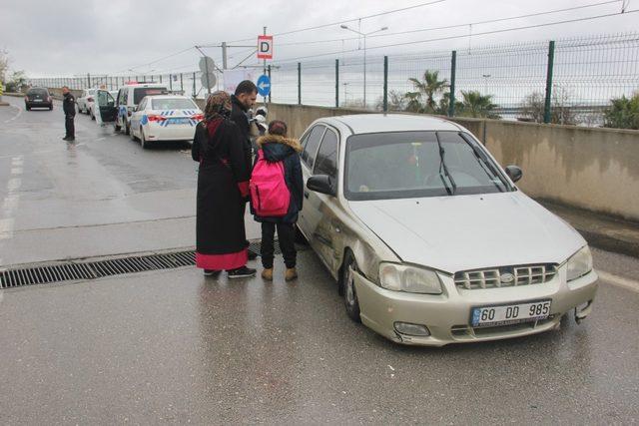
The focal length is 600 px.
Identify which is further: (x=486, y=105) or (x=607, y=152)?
(x=486, y=105)

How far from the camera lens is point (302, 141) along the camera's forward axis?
23.1ft

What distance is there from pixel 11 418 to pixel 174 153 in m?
14.3

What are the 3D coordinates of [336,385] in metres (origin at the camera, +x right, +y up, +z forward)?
(0.11, -1.08, 3.72)

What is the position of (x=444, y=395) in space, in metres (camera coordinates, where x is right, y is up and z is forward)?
(0.76, -1.10, 3.59)

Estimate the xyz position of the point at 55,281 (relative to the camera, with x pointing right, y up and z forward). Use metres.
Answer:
(-2.56, -0.67, 5.78)

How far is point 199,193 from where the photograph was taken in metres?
5.71

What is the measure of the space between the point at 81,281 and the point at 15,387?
7.03 feet

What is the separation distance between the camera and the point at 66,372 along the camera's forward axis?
392 cm

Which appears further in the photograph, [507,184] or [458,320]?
[507,184]

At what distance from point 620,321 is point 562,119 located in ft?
16.3

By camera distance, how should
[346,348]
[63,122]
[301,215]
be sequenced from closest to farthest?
[346,348] < [301,215] < [63,122]

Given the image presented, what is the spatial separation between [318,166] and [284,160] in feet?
2.08

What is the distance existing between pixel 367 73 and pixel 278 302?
32.6 ft

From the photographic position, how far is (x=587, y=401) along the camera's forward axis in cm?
350

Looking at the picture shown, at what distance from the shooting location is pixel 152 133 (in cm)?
1762

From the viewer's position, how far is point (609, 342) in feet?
14.0

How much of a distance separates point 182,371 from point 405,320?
151 cm

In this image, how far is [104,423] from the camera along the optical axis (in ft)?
10.9

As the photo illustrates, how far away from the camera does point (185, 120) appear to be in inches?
705

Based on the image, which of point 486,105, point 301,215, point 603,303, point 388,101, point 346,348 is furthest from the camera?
point 388,101

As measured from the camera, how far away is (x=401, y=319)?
3.92 metres
